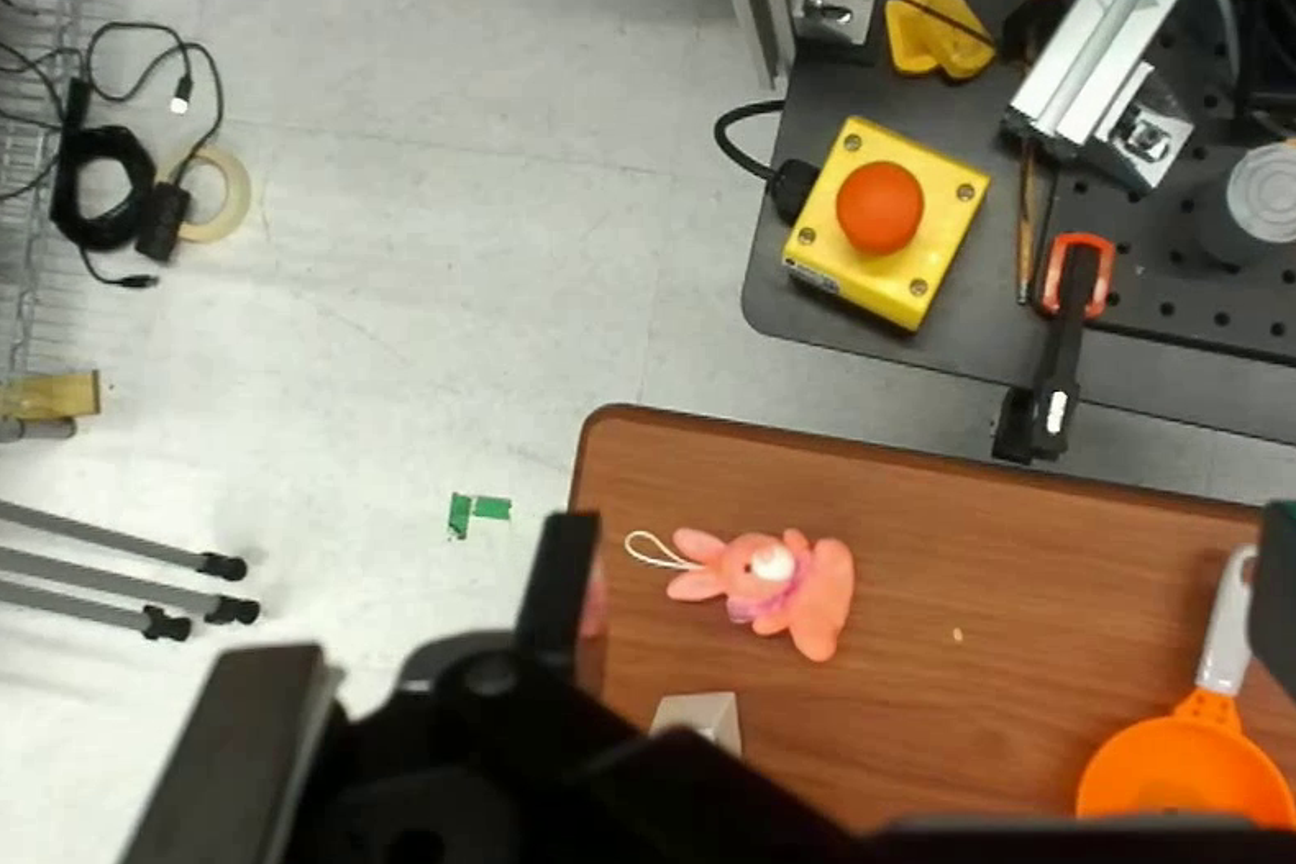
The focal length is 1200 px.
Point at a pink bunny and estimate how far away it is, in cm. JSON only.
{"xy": [788, 577], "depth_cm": 53.8}
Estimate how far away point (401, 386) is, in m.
1.40
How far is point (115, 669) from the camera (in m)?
1.46
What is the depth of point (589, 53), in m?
1.37
